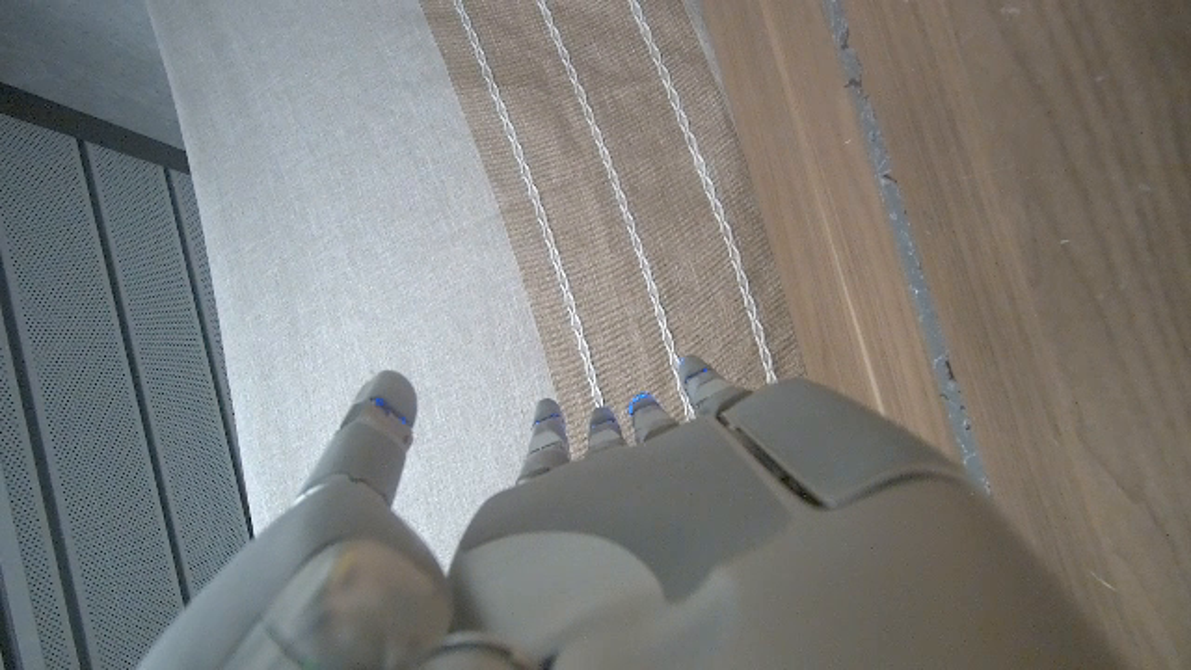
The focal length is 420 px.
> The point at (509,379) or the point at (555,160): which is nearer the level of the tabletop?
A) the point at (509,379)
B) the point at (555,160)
B)
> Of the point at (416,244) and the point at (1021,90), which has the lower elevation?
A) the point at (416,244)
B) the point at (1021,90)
B)
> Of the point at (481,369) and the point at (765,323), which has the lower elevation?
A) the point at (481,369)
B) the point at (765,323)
B)
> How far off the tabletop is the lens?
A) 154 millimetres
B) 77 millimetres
A)
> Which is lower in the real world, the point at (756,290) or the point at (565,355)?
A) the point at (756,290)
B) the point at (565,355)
A)
